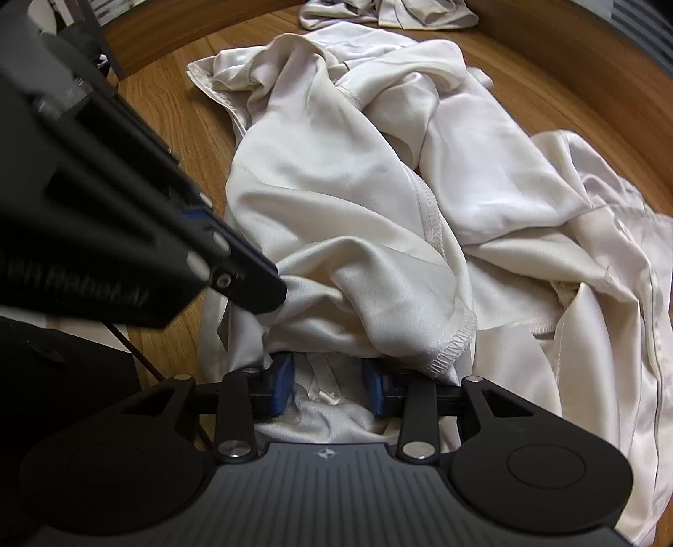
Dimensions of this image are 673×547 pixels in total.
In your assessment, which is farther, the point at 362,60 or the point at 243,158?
the point at 362,60

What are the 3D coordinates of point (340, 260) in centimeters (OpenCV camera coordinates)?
(0.4, -0.6, 10.6)

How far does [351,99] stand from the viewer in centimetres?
20.6

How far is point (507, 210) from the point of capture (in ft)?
0.575

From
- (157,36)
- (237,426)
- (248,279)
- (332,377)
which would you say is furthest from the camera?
(157,36)

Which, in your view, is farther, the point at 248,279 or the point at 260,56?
the point at 260,56

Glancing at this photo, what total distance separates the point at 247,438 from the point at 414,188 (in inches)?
6.08

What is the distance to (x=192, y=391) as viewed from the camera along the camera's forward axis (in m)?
0.077

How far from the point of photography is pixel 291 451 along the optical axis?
0.056m

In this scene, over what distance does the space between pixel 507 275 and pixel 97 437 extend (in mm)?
213

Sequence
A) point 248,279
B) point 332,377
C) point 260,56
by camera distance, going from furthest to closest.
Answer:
point 260,56
point 332,377
point 248,279

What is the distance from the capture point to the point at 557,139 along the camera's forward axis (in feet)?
0.638

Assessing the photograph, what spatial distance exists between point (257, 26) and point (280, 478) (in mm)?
638

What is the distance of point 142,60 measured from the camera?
42.1 centimetres

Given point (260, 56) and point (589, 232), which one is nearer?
point (589, 232)

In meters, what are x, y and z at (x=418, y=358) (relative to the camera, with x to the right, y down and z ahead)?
(0.026, 0.023, 0.089)

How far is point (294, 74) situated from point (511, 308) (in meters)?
0.257

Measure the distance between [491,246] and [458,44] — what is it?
0.369m

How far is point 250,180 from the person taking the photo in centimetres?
17.1

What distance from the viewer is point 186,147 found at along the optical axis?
0.280 metres

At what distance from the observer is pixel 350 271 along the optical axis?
102 millimetres

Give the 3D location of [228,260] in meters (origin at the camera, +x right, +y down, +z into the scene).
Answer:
(-0.029, -0.005, 0.088)

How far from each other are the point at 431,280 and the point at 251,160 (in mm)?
144
